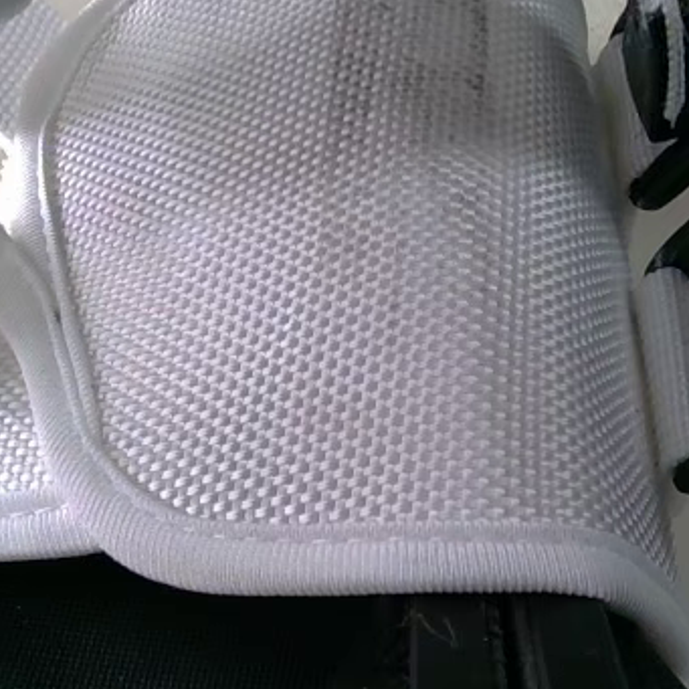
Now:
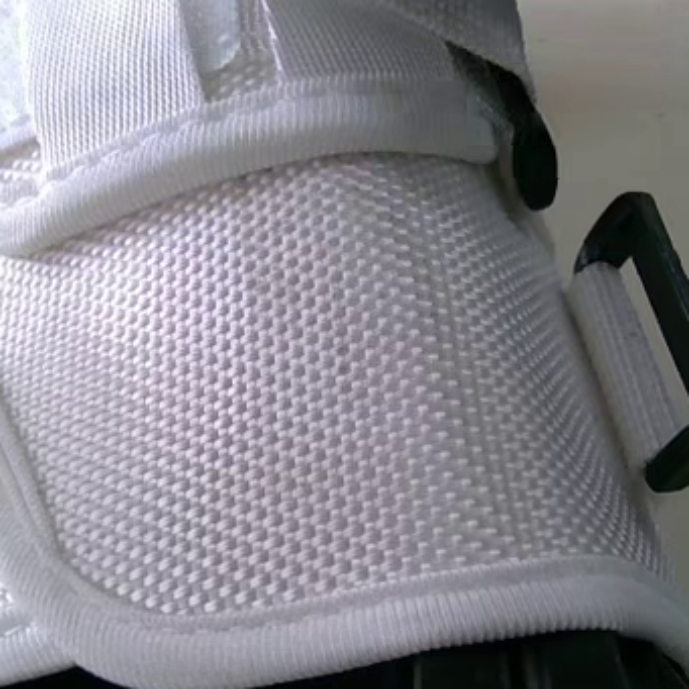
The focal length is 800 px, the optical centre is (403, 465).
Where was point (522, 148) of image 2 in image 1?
moved
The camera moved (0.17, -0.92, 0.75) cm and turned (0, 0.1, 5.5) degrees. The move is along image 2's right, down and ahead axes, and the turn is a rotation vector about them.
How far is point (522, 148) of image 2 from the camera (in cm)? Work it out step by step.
Match in image 1: it moved, so can't triangulate
Depth by eye ≈ 9.2 cm
